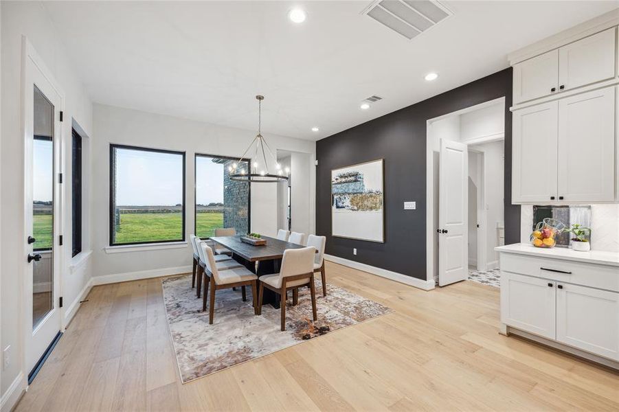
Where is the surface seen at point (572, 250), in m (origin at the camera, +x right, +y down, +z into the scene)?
(2.45, 0.42, 2.41)

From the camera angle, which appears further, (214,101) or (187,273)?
(187,273)

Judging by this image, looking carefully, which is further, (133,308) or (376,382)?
(133,308)

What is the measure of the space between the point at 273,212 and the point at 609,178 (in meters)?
5.01

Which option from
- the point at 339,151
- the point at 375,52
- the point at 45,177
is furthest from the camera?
the point at 339,151

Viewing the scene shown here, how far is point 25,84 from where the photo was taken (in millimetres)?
1829

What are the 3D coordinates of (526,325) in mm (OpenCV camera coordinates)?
(2053, 1134, 2445)

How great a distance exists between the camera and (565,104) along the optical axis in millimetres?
2453

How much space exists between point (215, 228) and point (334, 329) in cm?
353

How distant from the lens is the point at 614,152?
86.6 inches

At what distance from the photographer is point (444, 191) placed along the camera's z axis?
13.6 ft

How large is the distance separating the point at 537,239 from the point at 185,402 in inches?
132

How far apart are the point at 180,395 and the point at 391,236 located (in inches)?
150

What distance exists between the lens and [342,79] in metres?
3.40

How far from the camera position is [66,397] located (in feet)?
5.79

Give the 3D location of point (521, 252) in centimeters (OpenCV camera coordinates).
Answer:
(201, 44, 245)

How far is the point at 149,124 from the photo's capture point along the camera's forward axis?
181 inches

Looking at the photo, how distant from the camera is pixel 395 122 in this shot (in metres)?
4.60

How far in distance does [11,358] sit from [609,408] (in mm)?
3888

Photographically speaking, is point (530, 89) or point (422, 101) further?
point (422, 101)

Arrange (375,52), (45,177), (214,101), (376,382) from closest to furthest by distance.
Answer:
(376,382)
(45,177)
(375,52)
(214,101)

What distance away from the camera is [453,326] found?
2.81 metres

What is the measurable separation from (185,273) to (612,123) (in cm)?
593
